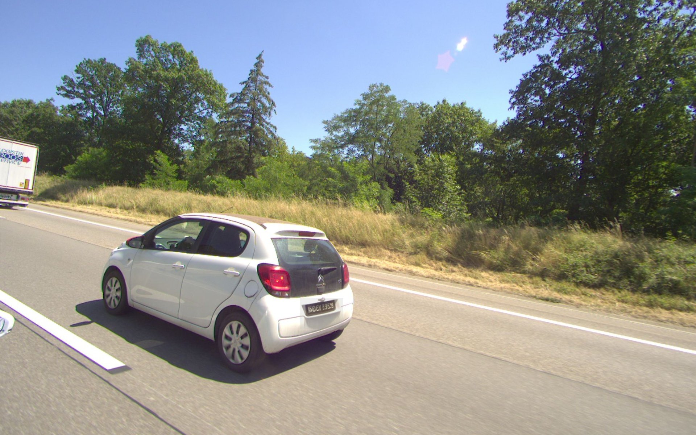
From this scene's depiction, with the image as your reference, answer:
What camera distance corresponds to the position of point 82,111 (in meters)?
55.2

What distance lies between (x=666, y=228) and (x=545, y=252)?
394 inches

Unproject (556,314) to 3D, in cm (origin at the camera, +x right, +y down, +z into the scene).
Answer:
(538, 218, 930)

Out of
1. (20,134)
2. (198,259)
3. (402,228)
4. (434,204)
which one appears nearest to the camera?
(198,259)

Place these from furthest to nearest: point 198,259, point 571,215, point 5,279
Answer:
point 571,215, point 5,279, point 198,259

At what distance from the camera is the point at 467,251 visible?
15.0 m

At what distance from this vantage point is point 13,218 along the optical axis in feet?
54.2

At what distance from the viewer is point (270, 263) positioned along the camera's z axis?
337 cm

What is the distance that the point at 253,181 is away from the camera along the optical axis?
94.3 feet

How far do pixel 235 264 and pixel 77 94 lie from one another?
206 ft

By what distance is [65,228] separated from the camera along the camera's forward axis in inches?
612

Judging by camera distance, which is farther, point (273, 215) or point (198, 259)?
point (273, 215)

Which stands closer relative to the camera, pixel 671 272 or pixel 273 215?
pixel 671 272

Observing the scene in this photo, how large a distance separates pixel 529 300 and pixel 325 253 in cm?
1022

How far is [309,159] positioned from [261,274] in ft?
94.7

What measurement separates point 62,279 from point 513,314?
9209 mm

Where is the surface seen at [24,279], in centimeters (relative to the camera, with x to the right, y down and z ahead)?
(-541, 84, 595)

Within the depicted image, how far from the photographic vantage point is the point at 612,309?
35.0ft

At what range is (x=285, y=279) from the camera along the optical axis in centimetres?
319

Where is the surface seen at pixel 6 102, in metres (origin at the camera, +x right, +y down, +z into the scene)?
(-70.82, -24.69, 73.79)

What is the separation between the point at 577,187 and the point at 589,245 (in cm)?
713

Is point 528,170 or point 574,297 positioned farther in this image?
point 528,170

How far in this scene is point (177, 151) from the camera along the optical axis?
39.4 m
